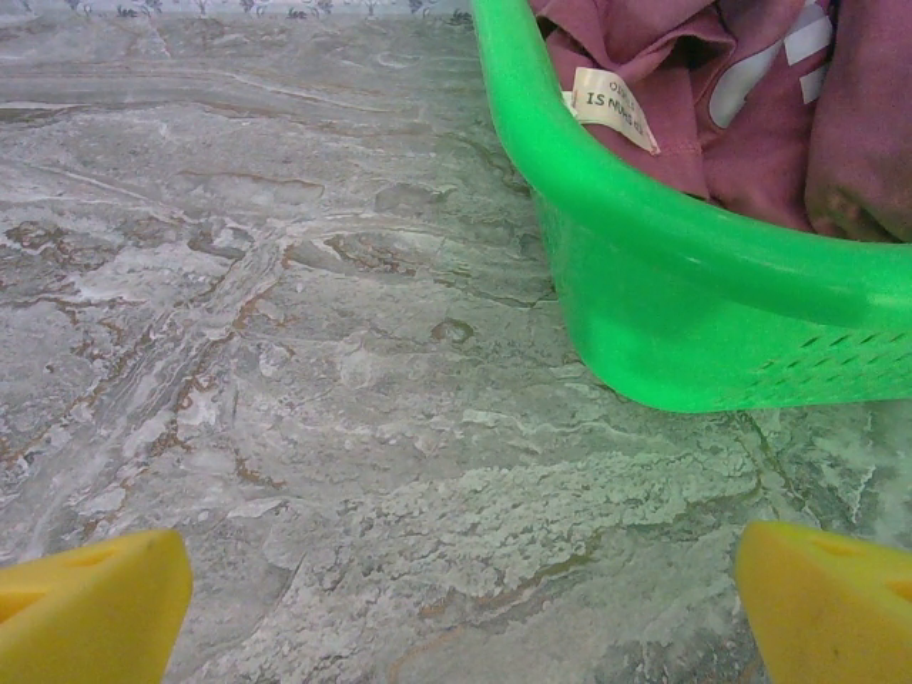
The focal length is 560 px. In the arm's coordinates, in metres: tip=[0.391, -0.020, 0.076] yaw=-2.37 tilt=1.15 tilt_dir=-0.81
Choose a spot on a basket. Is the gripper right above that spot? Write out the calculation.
Basket: at (671, 270)
Going straight down, the gripper lands at: (456, 638)
Offset right in the image ≈ 0.035 m
Offset up in the image ≈ 0.037 m
Image right, in the arm's axes = (cos(yaw), sin(yaw)) = (cos(-2.37), sin(-2.37)) = (-0.717, -0.697)
Image up, in the arm's axes = (-sin(yaw), cos(yaw)) = (0.697, -0.717)
Move = offset right · image right + offset up · image up = 0.035 · (-0.717, -0.697) + 0.037 · (0.697, -0.717) = (0.001, -0.051) m
New position = tip + move = (0.391, -0.020) + (0.001, -0.051) = (0.392, -0.071) m
Length of the move = √(0.001² + (-0.051)²) = 0.051 m
Lined up (within 0.02 m)? 0.051 ≥ 0.02, so no
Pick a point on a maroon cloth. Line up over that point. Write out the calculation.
Maroon cloth: at (713, 100)
Going straight down, the gripper lands at: (456, 638)
Offset right in the image ≈ 0.092 m
Offset up in the image ≈ 0.160 m
Image right, in the arm's axes = (cos(yaw), sin(yaw)) = (cos(-2.37), sin(-2.37)) = (-0.717, -0.697)
Image up, in the arm's axes = (-sin(yaw), cos(yaw)) = (0.697, -0.717)
Move = offset right · image right + offset up · image up = 0.092 · (-0.717, -0.697) + 0.160 · (0.697, -0.717) = (0.046, -0.179) m
New position = tip + move = (0.391, -0.020) + (0.046, -0.179) = (0.437, -0.199) m
Length of the move = √(0.046² + (-0.179)²) = 0.185 m
Lined up before moving (within 0.02 m)? 0.185 ≥ 0.02, so no
